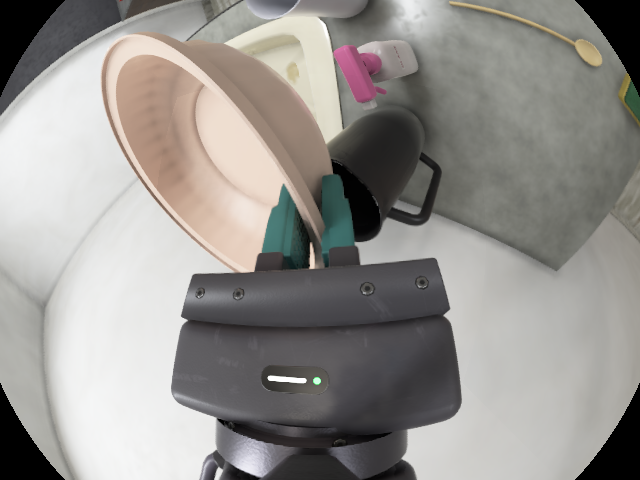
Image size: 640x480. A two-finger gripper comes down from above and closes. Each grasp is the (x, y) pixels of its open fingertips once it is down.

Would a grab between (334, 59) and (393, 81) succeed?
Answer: Yes

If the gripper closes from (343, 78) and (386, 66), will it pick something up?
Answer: Yes

